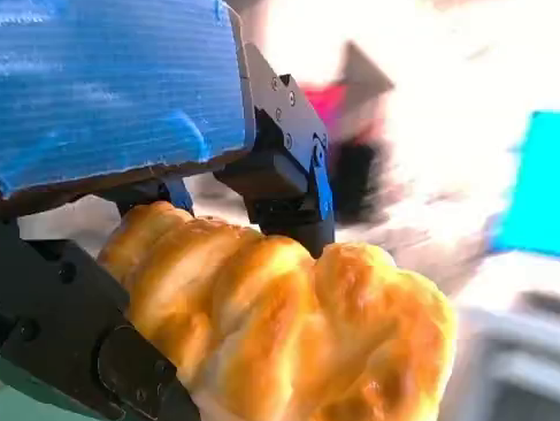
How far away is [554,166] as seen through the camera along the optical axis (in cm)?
109.7

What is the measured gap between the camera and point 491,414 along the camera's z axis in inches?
44.37

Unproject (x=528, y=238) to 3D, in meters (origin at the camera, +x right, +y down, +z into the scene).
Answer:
(0.591, 0.069, 1.111)

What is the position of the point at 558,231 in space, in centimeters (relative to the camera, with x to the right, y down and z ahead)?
(64.7, 5.1, 109.0)

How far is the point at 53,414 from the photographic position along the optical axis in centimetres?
37.3

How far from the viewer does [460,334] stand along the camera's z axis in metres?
0.994

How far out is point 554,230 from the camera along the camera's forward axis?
109.3 cm

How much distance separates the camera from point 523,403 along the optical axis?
3.687 feet

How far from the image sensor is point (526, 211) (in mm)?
1114

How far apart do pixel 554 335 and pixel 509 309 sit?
0.302 feet

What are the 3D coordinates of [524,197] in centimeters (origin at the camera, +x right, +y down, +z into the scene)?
(58.2, -3.0, 111.5)

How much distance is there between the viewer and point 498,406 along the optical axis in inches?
44.33

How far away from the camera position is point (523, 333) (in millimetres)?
942
